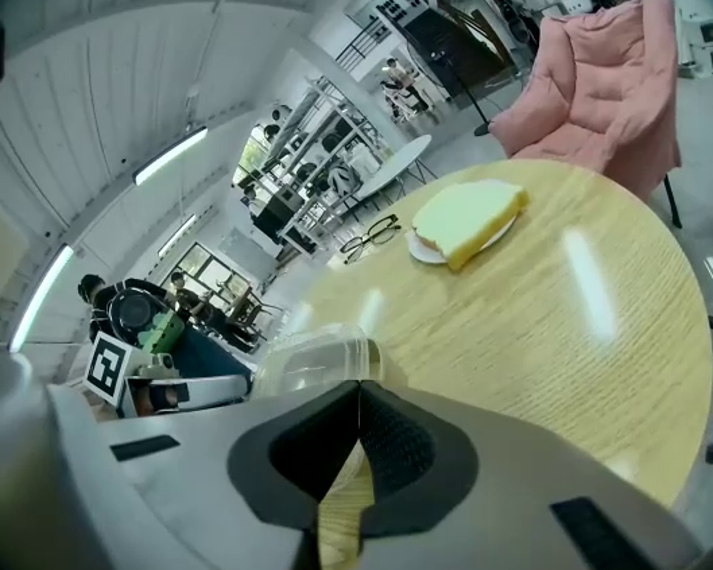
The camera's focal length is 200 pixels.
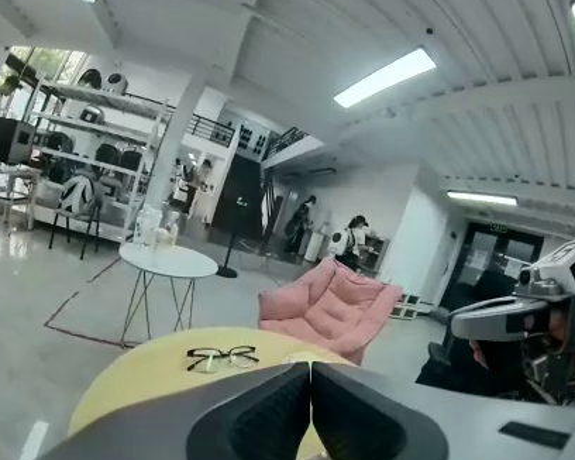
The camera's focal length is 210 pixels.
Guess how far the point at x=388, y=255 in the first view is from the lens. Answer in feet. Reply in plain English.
Roughly 1.1 feet from the viewpoint.
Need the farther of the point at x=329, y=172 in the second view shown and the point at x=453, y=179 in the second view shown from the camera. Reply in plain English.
Probably the point at x=329, y=172 in the second view shown.
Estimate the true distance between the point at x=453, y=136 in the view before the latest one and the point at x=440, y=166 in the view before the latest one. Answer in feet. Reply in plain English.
Just about 2.5 feet.
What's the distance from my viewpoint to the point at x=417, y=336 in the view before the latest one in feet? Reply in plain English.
Looks like 0.6 feet.
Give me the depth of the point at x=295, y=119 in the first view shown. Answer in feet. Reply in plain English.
That's 8.5 feet.
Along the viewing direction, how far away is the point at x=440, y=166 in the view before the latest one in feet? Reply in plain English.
I'd estimate 7.1 feet.
